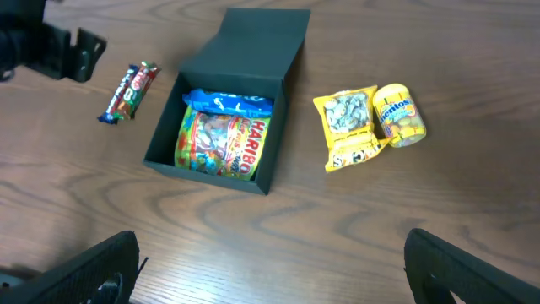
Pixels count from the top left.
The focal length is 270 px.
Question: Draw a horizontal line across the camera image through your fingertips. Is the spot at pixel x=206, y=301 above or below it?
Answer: below

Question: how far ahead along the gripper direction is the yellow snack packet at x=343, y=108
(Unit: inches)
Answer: 14.8 inches

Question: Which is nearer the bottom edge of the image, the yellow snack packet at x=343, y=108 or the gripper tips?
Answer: the gripper tips

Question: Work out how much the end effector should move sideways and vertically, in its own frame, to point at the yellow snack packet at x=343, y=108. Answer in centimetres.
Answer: 12.5 centimetres right, 5.5 centimetres down

